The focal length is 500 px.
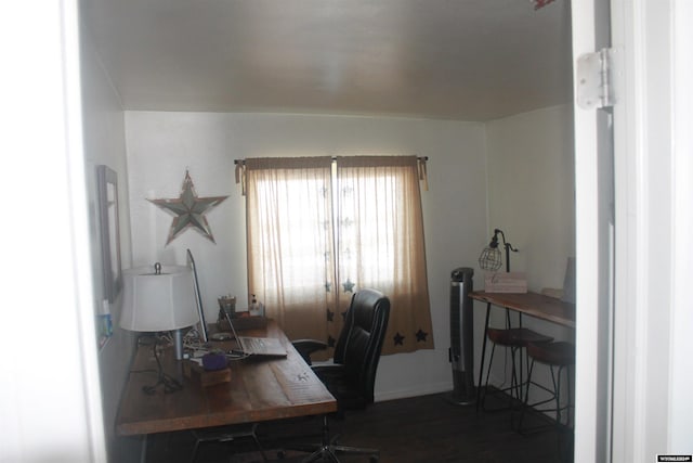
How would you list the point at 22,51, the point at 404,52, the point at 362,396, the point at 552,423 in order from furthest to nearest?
the point at 552,423 > the point at 362,396 > the point at 404,52 > the point at 22,51

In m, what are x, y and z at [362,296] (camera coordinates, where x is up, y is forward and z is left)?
(-0.43, 3.29, -0.10)

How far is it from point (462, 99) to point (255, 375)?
237 centimetres

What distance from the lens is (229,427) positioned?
2.70m

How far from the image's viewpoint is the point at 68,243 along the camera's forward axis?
0.65 metres

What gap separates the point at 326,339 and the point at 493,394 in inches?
66.1

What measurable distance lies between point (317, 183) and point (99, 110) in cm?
202

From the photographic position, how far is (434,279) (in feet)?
14.9

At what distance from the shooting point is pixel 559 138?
12.6 feet

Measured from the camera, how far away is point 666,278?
28.3 inches

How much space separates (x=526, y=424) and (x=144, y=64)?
3.62 m

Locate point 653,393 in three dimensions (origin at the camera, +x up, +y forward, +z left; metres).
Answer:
(-0.24, 0.73, -0.45)

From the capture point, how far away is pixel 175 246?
3.82 metres

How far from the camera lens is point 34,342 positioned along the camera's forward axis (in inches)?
25.0

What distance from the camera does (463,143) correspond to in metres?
4.62

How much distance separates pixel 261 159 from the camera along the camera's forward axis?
12.9ft

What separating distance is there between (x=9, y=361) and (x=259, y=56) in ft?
6.77

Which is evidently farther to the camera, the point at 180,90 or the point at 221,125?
the point at 221,125

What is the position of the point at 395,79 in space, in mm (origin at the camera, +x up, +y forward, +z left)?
(898, 2963, -292)

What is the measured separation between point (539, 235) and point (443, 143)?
3.86 feet

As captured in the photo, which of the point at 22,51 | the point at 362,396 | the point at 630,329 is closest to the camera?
the point at 22,51

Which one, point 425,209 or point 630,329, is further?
point 425,209

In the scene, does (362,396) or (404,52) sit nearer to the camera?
(404,52)
